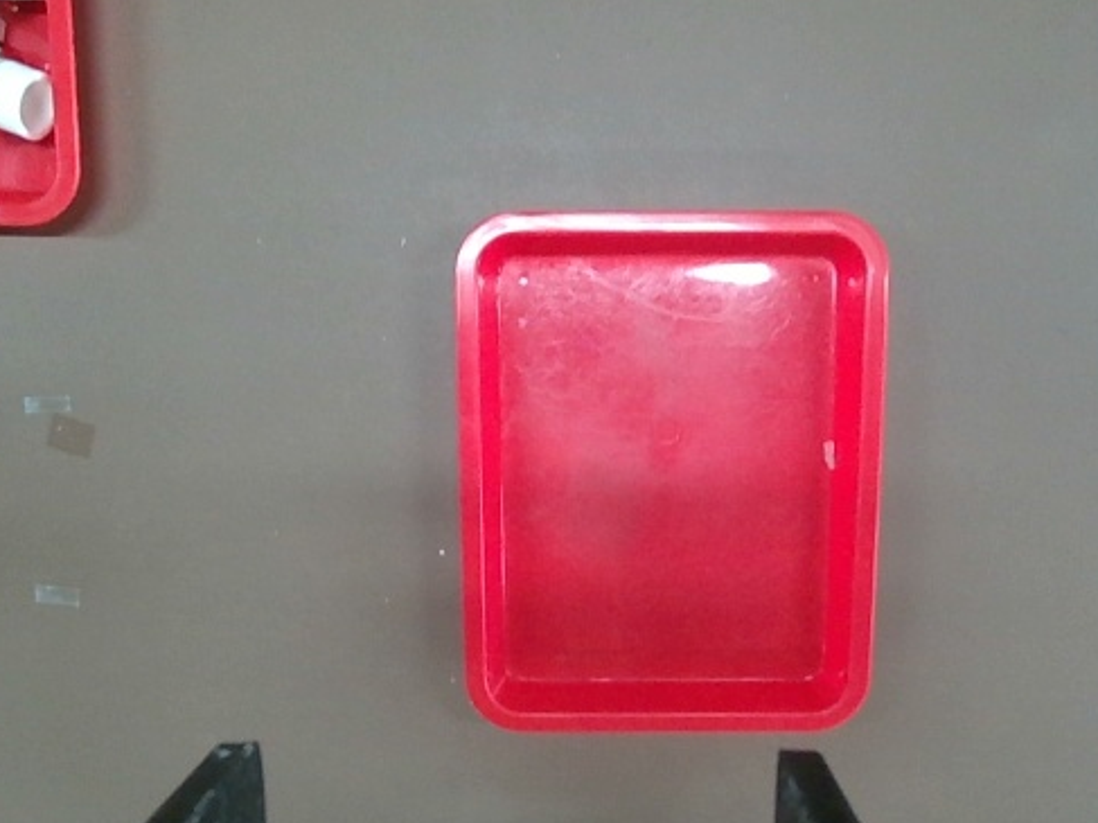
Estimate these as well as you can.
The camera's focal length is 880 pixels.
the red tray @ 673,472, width About 10.3 in.
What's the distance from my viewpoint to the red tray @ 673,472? About 22.6 in.
